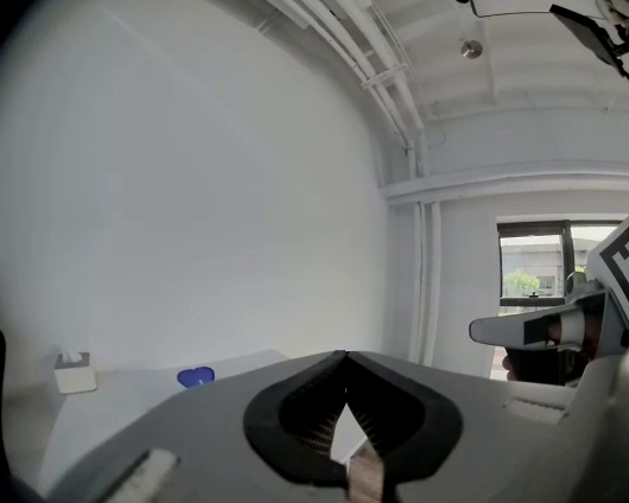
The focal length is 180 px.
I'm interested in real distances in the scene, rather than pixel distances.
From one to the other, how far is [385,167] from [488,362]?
2393 mm

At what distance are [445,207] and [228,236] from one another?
1994mm

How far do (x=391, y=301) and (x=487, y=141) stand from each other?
6.992 feet

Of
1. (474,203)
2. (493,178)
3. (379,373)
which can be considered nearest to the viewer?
(379,373)

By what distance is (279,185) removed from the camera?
2.911 ft

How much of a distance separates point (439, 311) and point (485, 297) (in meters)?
0.491

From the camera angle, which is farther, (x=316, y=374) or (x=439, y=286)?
(x=439, y=286)

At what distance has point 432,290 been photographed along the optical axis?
1457 mm

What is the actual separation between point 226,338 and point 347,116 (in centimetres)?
183.3

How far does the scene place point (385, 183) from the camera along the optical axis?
1835mm

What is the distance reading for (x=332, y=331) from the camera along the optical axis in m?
1.092

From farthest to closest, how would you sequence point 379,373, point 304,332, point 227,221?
point 304,332 > point 227,221 > point 379,373

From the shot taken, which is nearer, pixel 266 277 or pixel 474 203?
pixel 266 277

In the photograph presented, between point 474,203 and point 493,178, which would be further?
point 474,203

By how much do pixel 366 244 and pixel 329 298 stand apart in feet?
2.004

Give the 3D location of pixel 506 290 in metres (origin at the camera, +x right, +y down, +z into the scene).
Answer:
(2.103, 0.390, 1.283)

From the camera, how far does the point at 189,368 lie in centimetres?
52.1

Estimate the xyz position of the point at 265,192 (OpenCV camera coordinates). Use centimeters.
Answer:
(-23.4, -27.6, 82.9)

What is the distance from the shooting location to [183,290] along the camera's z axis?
56.1 cm

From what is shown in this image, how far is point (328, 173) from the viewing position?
1167 millimetres

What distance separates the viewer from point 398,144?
6.293ft

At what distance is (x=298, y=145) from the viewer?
98.8 cm

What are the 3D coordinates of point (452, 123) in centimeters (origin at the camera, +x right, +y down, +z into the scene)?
(157.4, -159.2, 152.5)
